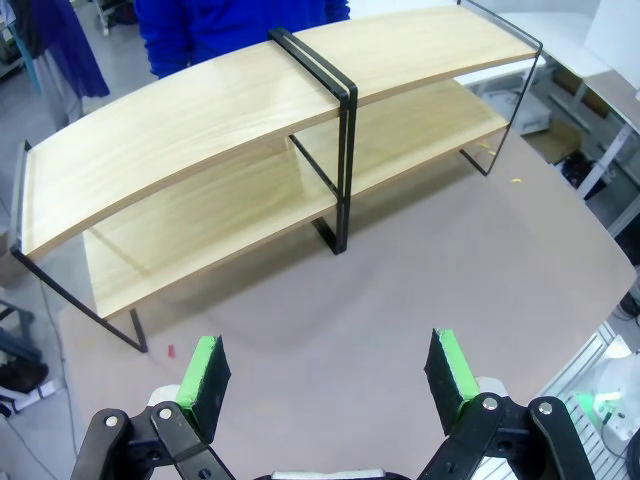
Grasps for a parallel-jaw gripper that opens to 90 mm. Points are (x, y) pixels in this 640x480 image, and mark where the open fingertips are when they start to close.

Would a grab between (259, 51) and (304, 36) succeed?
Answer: No

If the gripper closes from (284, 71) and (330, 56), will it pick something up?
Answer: Yes

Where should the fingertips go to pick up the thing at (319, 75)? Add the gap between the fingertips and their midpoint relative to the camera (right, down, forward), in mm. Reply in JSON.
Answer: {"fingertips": [[290, 78], [327, 53]], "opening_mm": 77, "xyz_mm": [-13, -232, 428]}

